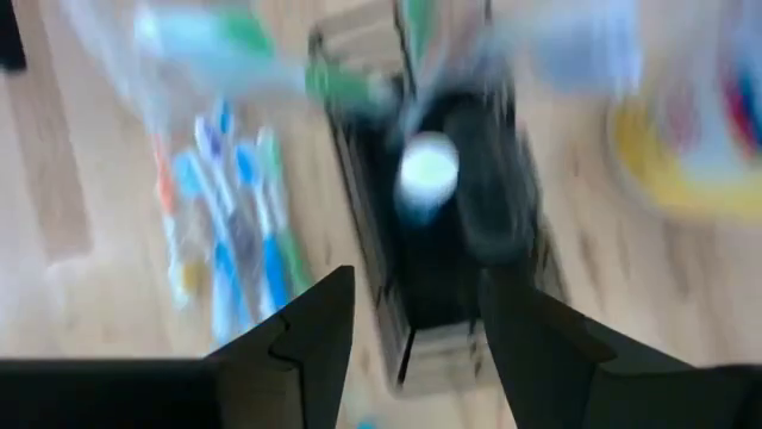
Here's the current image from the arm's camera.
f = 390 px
[INFO] the toothbrush near column 268, row 155 horizontal side vs hand: Left
[INFO] the white cap near column 426, row 180 alignment move from the tool axis: Right by 7 mm, up by 15 mm
[INFO] fingertip plane to the white cap near column 426, row 180: 51 mm
[INFO] the toothbrush near column 268, row 155 approach depth from the fingertips: 152 mm
